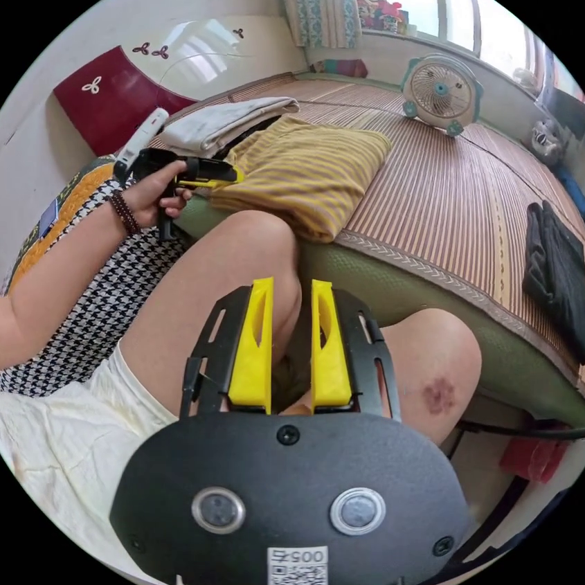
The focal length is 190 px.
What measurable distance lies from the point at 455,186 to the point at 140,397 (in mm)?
721

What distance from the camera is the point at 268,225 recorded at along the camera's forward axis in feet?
0.846

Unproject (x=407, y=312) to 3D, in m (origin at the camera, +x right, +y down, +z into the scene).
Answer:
(0.184, 0.033, 0.279)

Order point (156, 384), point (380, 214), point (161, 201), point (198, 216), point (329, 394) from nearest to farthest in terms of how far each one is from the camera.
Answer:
point (329, 394) < point (156, 384) < point (161, 201) < point (380, 214) < point (198, 216)

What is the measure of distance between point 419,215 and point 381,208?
0.255ft

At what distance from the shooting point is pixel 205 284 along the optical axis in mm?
216

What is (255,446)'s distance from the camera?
43 mm

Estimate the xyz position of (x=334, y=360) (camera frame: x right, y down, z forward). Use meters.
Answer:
(0.016, 0.027, 0.073)

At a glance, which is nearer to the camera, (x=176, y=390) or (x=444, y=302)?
(x=176, y=390)

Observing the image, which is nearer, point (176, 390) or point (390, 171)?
point (176, 390)

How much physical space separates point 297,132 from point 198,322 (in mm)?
490

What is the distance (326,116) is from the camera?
0.514 m

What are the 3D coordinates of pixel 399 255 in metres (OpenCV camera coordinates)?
(0.172, -0.059, 0.283)

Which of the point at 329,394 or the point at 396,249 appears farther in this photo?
the point at 396,249

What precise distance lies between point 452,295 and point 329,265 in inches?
8.33

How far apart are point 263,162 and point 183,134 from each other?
12.63 inches

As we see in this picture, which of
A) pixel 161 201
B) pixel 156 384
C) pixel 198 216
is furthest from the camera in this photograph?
pixel 198 216

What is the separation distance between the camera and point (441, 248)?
26.9cm

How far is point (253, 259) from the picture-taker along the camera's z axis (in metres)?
0.232

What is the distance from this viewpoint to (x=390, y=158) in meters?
0.374

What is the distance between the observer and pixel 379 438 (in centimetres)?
4.3

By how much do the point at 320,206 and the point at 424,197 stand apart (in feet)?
0.771

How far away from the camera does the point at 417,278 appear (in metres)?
0.269
